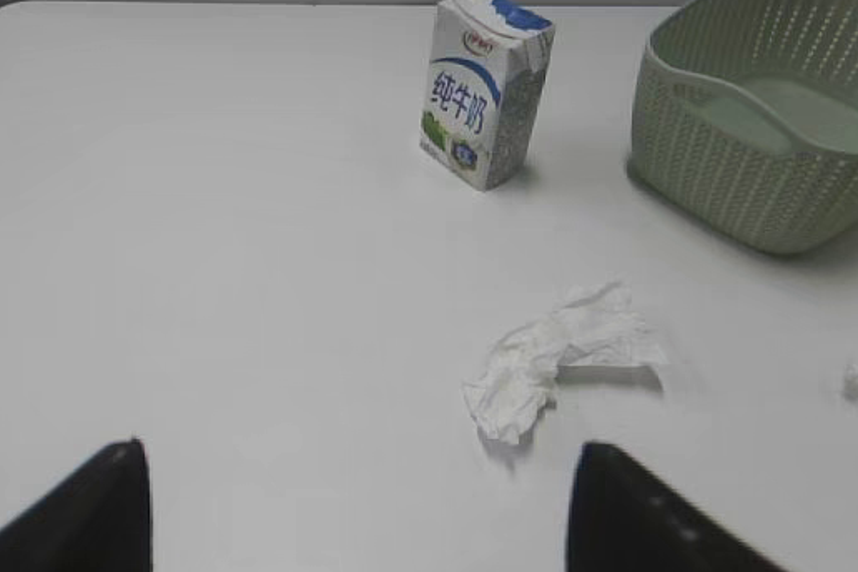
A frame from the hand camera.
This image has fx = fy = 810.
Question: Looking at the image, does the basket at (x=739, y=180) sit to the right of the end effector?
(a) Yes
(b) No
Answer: a

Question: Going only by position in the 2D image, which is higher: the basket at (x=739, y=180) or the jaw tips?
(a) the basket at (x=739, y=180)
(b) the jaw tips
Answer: a

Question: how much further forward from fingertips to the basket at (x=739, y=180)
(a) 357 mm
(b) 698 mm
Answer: a

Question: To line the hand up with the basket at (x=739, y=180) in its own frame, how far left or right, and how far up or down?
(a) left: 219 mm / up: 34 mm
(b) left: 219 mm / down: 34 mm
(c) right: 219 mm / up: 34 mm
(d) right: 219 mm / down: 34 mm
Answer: d

